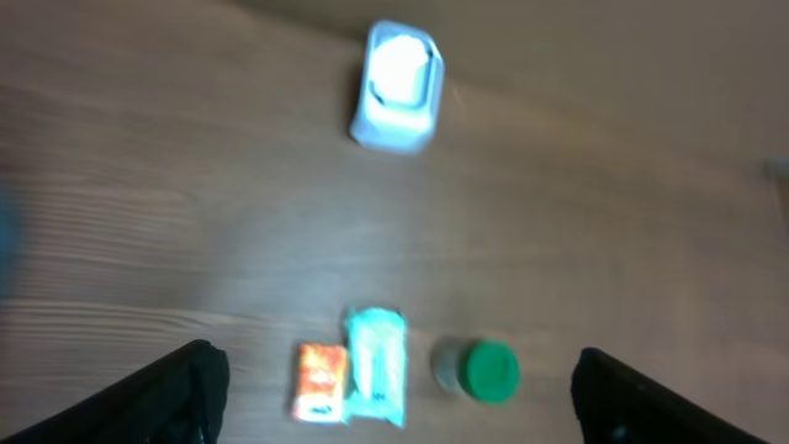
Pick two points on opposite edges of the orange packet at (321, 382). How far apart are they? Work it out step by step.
Actual size ≈ 5.0 cm
Edge pixels: (298, 381), (346, 385)
Size in pixels = √((346 - 298)² + (385 - 381)²) = 48 px
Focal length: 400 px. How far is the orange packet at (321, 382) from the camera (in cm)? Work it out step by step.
Depth = focal length · actual size / size in pixels = 400 · 5.0 / 48 = 41.7 cm
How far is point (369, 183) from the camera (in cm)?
51.6
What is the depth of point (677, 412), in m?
0.064
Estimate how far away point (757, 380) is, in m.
0.715
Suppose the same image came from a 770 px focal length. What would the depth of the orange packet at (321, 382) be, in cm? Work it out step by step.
Depth = focal length · actual size / size in pixels = 770 · 5.0 / 48 = 80.2 cm
